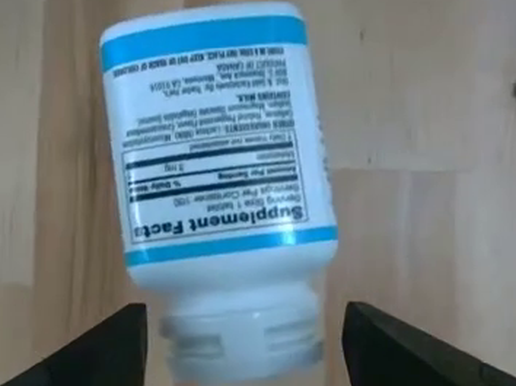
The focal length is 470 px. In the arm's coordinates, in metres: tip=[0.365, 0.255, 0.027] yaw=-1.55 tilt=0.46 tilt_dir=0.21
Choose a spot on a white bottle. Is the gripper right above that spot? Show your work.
White bottle: at (229, 225)
Going straight down, the gripper lands at: (249, 324)
Offset right in the image ≈ -0.005 m
Offset up in the image ≈ 0.021 m
Image right, in the arm's axes = (cos(yaw), sin(yaw)) = (cos(-1.55), sin(-1.55)) = (0.021, -1.000)
Image up, in the arm's axes = (-sin(yaw), cos(yaw)) = (1.000, 0.021)
Move = offset right × image right + offset up × image up = -0.005 × (0.021, -1.000) + 0.021 × (1.000, 0.021) = (0.021, 0.005) m
Target = tip + move = (0.365, 0.255) + (0.021, 0.005) = (0.386, 0.260) m
Length of the move = √(0.021² + 0.005²) = 0.022 m
Lined up (within 0.02 m)? 0.022 ≥ 0.02, so no
